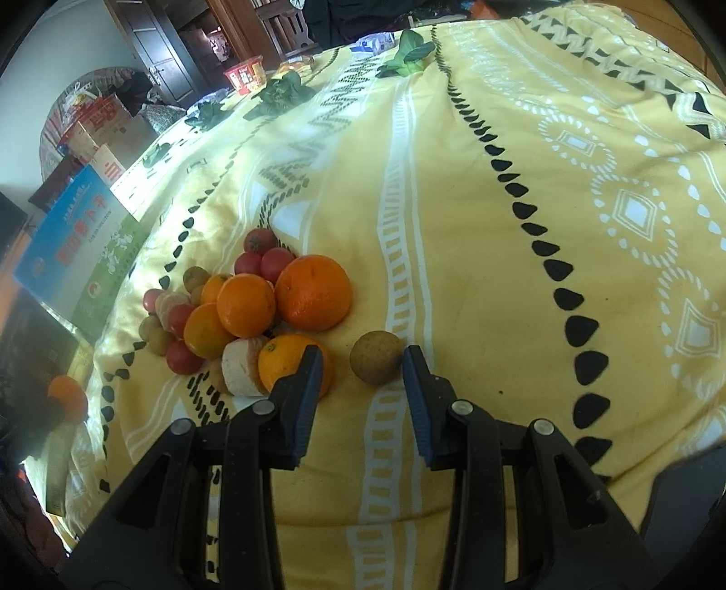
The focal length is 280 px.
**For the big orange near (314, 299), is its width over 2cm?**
yes

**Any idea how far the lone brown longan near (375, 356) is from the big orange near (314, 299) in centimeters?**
They're about 4.2cm apart.

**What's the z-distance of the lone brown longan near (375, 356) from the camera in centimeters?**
I'd say 12.0cm.

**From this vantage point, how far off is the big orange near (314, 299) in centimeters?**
That's 13.9cm.

